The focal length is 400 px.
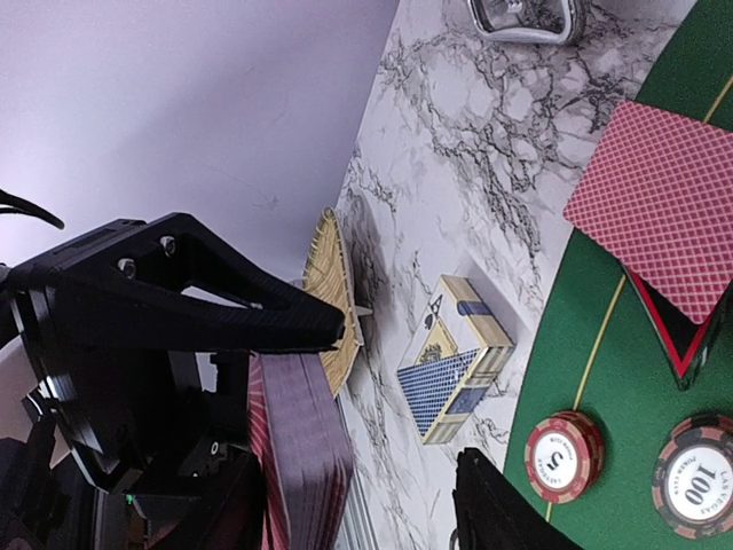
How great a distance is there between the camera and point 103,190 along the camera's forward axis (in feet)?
1.621

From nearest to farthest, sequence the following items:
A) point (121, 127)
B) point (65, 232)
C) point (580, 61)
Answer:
point (580, 61), point (121, 127), point (65, 232)

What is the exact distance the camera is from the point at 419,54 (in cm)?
34.3

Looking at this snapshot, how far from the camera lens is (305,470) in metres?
0.065

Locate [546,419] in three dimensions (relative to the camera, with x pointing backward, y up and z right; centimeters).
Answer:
(-15.5, -6.6, 8.5)

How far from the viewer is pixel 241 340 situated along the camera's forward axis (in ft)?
0.315

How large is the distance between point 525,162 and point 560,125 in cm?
3.2

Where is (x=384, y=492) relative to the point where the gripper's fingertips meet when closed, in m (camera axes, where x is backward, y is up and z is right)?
(-0.224, -0.146, 0.023)

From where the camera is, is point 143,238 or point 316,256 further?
point 316,256

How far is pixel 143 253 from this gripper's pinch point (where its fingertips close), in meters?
0.088

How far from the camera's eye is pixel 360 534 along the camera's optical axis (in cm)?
34.9

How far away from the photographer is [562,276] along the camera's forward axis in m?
0.171

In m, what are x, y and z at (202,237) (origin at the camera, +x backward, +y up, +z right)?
(-0.128, 0.012, -0.053)

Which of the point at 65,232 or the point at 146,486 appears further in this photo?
the point at 65,232

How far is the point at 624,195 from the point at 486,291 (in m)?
0.110

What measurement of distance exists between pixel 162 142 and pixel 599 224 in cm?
52.5

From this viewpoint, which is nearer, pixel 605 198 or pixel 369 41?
pixel 605 198

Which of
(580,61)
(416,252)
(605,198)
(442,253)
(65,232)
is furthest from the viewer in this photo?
(65,232)

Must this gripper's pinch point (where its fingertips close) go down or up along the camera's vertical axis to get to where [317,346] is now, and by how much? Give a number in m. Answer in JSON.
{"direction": "up", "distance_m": 0.032}

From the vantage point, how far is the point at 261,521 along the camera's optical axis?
8.6 centimetres

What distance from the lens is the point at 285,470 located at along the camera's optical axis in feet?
0.212

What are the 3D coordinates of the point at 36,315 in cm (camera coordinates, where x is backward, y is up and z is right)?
(-9.3, -1.3, -9.9)

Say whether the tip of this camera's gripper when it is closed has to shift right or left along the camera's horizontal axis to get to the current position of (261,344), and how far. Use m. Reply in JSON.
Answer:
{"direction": "left", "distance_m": 0.025}

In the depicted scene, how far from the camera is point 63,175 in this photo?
0.460m

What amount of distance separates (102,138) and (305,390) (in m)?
0.541

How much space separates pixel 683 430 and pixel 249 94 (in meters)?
0.537

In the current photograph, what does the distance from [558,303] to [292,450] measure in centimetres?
15.0
